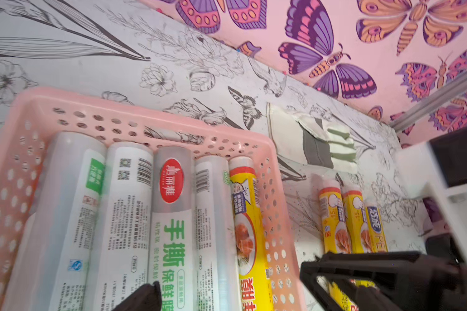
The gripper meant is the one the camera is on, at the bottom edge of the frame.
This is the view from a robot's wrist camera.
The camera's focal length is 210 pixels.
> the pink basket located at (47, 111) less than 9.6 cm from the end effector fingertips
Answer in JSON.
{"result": false}
